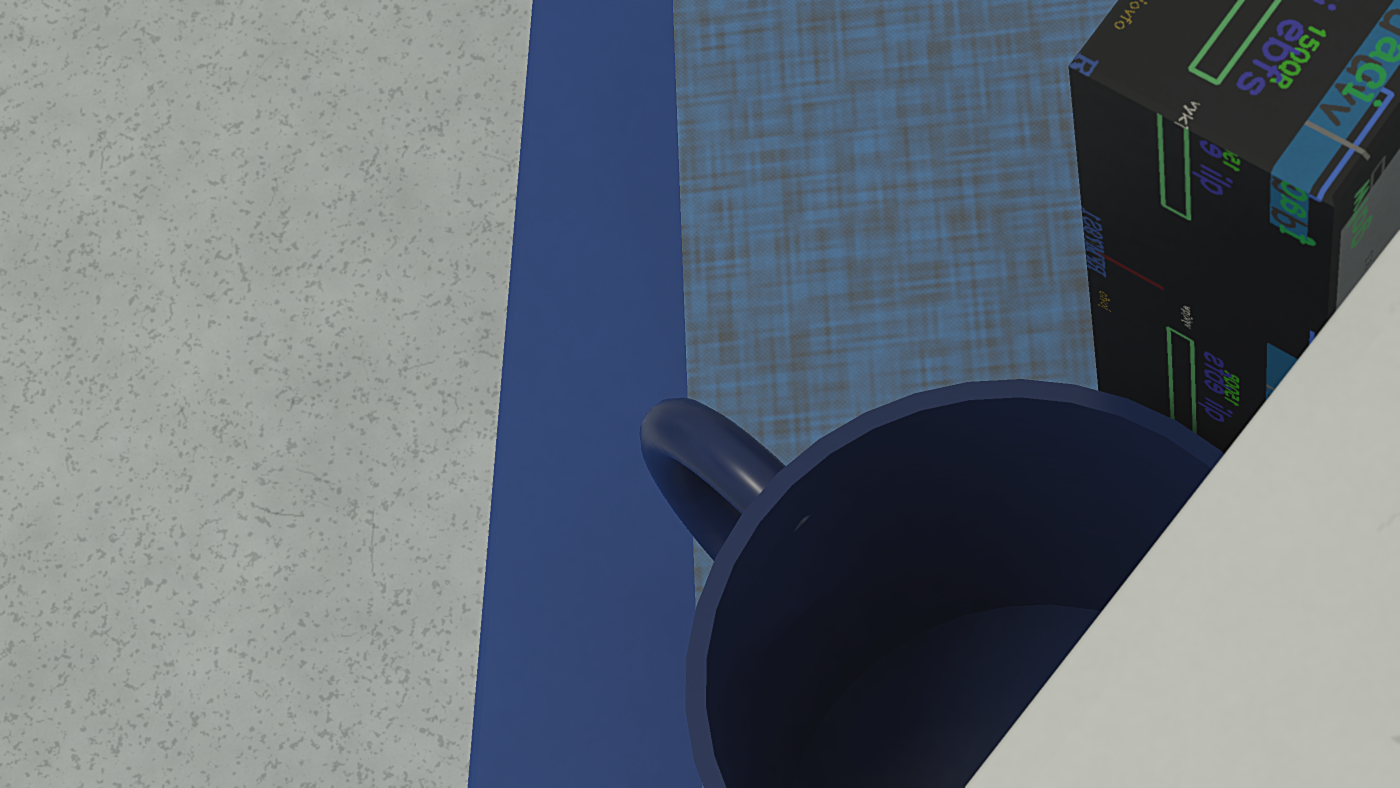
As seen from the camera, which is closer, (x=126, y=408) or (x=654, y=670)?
(x=654, y=670)

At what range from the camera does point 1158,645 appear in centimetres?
24.6

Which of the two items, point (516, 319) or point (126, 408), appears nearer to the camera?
point (516, 319)

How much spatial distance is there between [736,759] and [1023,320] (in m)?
0.12

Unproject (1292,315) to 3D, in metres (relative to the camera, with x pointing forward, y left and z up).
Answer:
(0.404, -0.077, 0.010)

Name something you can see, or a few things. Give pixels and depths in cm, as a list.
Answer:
- mug (906, 572): 50.8 cm

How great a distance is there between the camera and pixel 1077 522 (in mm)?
496

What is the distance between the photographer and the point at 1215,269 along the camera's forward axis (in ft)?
1.34

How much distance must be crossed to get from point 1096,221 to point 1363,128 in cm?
5.3

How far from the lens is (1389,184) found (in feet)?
1.28

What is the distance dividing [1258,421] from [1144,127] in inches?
5.44

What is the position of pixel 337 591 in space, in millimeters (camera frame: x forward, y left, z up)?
(1365, 160, -87)

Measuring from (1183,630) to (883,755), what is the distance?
0.28m

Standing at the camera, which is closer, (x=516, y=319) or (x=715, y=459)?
(x=715, y=459)

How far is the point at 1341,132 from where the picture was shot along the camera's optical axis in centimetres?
37.5

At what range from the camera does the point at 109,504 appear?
1.40 m

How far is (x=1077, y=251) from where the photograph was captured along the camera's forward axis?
564mm

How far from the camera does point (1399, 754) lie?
0.785 ft
